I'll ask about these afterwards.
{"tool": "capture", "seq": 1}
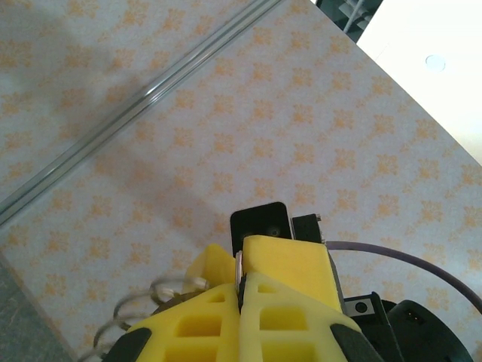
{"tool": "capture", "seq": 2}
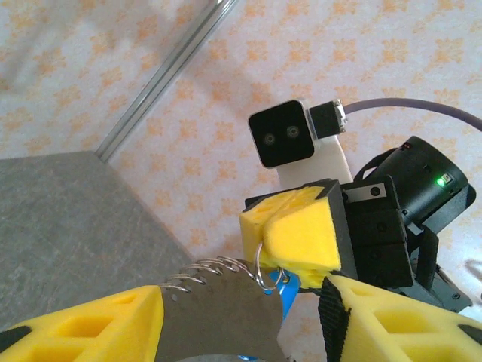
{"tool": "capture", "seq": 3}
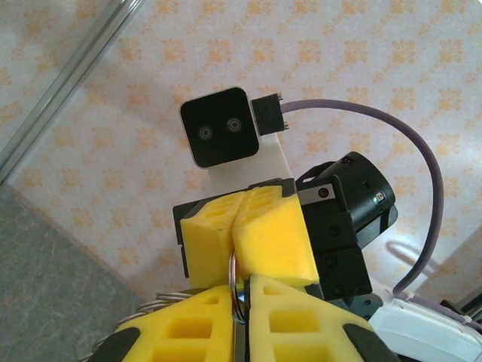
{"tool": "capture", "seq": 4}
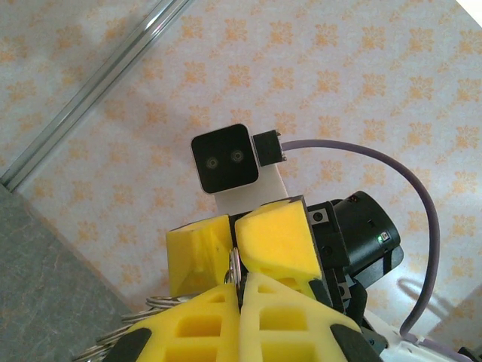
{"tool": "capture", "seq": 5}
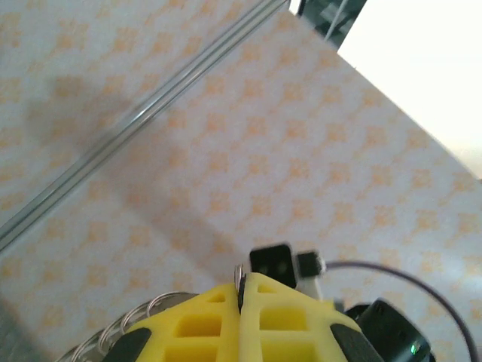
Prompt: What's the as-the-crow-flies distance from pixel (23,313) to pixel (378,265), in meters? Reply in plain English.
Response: The segment joining pixel (23,313) and pixel (378,265) has a length of 0.789 metres.

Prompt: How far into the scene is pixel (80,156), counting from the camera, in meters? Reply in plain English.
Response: Seen from the camera, pixel (80,156) lies at a depth of 0.647 metres.

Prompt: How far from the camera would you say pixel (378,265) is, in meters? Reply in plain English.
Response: Judging by eye, pixel (378,265) is 0.659 metres from the camera.

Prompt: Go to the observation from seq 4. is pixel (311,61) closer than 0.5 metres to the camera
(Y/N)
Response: N

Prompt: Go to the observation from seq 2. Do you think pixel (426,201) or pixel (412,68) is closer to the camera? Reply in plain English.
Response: Comparing how far pixel (426,201) and pixel (412,68) are from the camera, the nearer is pixel (426,201).

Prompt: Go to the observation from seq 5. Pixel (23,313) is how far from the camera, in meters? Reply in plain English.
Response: Pixel (23,313) lies at roughly 0.638 metres from the camera.

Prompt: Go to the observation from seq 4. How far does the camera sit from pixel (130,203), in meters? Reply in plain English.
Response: The distance from the camera to pixel (130,203) is 0.674 metres.

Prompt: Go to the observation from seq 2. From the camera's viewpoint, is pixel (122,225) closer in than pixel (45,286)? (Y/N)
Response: N

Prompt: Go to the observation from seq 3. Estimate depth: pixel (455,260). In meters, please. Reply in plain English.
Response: Along the camera's viewing axis, pixel (455,260) is 0.688 metres out.

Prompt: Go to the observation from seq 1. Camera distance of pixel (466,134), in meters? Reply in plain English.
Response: Judging by eye, pixel (466,134) is 2.051 metres from the camera.

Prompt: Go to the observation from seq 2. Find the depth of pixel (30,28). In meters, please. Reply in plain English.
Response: Pixel (30,28) sits 0.404 metres from the camera.

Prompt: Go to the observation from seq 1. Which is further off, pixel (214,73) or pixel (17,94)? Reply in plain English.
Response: Of pixel (214,73) and pixel (17,94), the one sitting further away is pixel (214,73).

